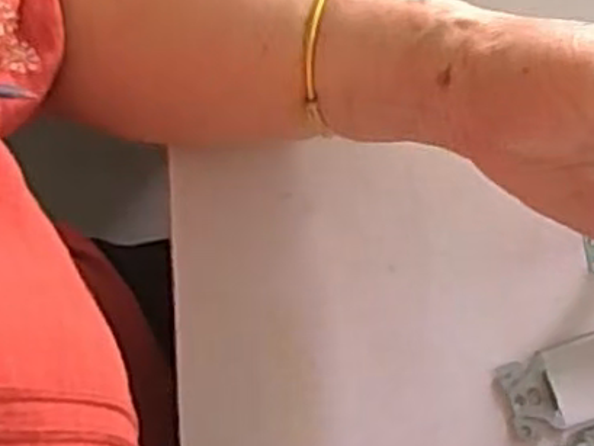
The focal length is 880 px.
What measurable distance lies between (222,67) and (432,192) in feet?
0.347

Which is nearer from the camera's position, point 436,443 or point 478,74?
point 478,74

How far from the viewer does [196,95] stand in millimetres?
378

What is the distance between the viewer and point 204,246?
0.411 meters

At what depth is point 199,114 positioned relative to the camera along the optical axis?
1.255ft

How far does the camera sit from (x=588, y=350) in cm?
36.5

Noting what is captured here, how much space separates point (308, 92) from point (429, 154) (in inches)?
3.08

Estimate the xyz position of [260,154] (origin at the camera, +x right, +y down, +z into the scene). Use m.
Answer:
(-0.015, -0.031, 0.417)

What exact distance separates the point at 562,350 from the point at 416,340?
6.4cm

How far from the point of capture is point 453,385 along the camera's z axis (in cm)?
37.7

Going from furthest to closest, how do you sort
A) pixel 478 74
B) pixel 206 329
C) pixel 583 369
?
pixel 206 329, pixel 583 369, pixel 478 74

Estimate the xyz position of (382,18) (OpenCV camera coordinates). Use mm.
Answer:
(32, -75, 323)

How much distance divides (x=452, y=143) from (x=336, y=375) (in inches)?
4.67

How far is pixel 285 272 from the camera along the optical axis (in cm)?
40.3

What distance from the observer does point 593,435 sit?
0.357 metres

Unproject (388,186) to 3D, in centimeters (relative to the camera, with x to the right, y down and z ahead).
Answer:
(4.2, -1.6, 40.2)

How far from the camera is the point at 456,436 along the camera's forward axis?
1.218 feet

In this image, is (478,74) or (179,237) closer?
(478,74)

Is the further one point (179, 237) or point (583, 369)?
point (179, 237)

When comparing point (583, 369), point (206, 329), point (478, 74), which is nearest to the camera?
point (478, 74)

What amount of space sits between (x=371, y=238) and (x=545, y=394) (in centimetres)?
10.3

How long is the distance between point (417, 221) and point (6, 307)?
6.97 inches

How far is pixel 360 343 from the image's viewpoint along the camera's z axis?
39.0cm
